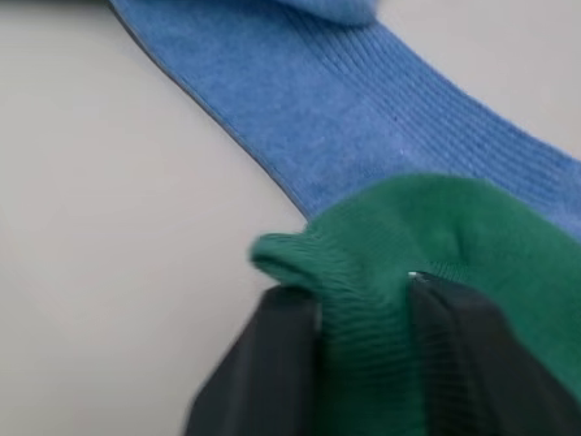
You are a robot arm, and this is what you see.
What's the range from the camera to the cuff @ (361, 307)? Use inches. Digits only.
3.4
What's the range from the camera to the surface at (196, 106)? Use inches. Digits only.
5.6
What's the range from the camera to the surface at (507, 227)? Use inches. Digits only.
4.5
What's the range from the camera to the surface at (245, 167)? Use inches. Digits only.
5.3
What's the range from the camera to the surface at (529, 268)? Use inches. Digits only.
4.3
